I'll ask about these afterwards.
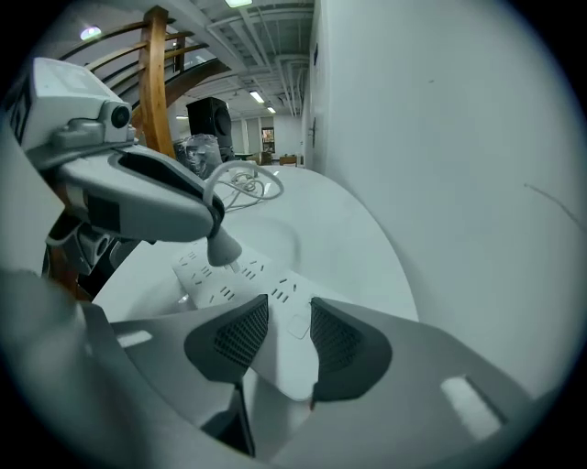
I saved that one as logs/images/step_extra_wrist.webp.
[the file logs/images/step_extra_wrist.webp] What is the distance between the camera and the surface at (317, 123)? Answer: 41.9 inches
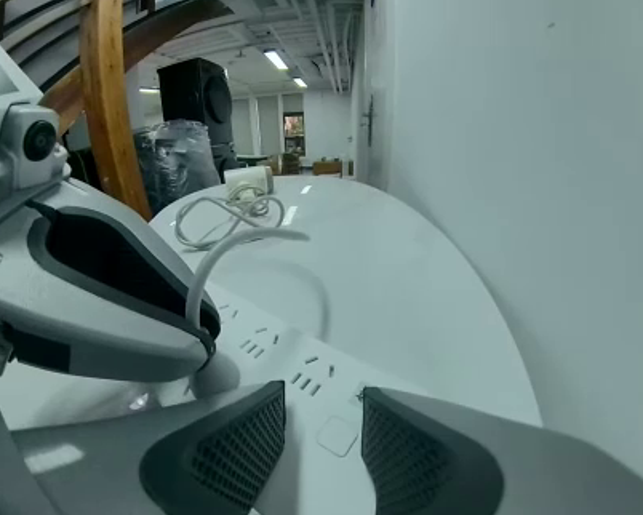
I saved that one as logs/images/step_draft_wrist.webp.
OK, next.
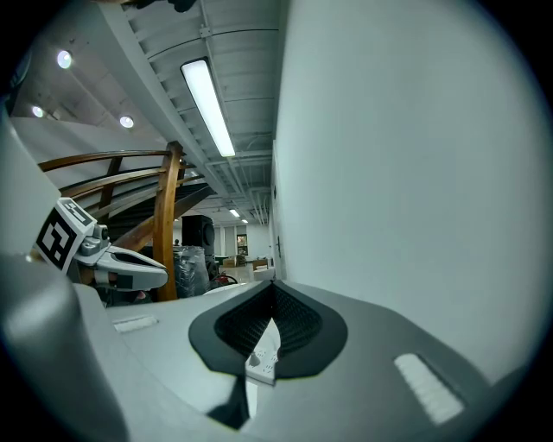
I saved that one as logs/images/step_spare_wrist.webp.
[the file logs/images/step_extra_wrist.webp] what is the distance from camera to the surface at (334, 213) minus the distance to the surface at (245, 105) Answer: -120.0 inches
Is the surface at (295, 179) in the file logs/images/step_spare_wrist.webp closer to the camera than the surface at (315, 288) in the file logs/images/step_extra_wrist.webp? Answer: no
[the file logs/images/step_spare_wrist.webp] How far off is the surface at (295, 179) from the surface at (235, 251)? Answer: 161.4 inches
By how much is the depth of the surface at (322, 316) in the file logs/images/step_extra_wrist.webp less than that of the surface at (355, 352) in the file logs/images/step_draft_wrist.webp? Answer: 3.2 inches
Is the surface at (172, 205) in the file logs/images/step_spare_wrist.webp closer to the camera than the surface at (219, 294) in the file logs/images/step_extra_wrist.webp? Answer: no
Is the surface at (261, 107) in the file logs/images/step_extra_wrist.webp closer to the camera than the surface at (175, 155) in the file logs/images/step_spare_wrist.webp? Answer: no
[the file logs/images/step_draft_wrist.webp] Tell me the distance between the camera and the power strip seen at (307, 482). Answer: 3.1 inches
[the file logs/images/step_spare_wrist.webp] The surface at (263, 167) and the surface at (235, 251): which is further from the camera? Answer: the surface at (235, 251)
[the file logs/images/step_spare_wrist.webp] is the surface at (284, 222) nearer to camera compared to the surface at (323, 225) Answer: no
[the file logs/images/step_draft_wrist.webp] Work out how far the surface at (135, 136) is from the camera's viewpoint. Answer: 45.7 inches
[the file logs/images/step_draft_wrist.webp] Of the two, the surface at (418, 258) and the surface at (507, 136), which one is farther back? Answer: the surface at (418, 258)
